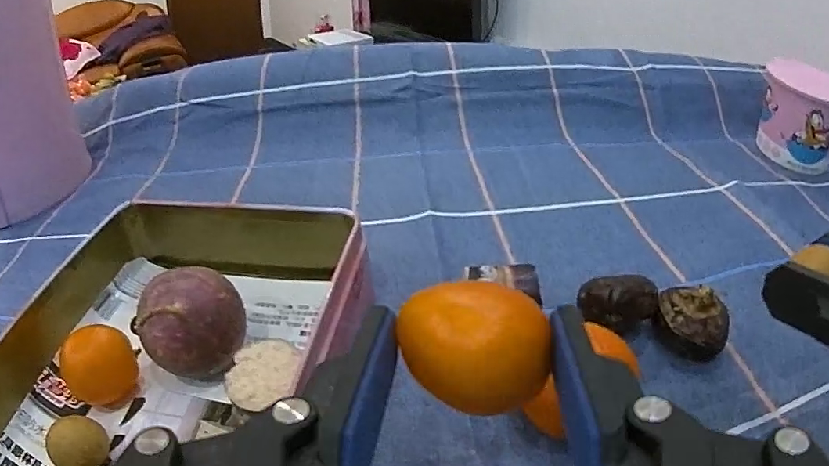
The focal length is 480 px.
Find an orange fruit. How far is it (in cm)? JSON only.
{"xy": [474, 346], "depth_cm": 10.3}
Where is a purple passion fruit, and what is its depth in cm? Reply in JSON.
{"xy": [192, 323], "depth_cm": 15.7}
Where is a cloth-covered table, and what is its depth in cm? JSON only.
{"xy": [486, 149], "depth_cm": 38.5}
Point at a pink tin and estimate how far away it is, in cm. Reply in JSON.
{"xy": [347, 282], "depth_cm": 18.6}
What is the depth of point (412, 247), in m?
0.270
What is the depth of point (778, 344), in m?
0.197
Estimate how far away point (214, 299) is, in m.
0.168
